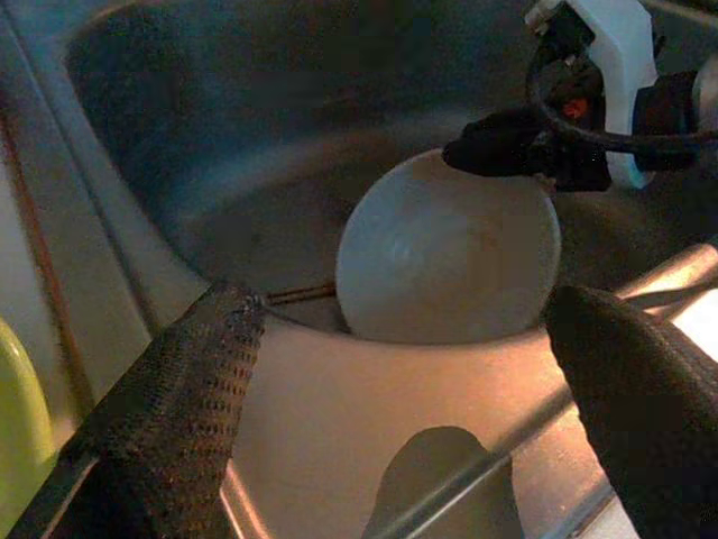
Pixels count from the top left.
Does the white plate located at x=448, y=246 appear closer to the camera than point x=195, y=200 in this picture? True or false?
True.
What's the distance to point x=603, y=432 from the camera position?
0.080 meters.
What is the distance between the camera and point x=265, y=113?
0.437 meters.
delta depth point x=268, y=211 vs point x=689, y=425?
0.374 meters.
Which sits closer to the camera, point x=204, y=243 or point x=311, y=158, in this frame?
Point x=204, y=243.
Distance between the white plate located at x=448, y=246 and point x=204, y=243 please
0.215 meters.
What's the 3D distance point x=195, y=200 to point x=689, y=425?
0.423 meters.
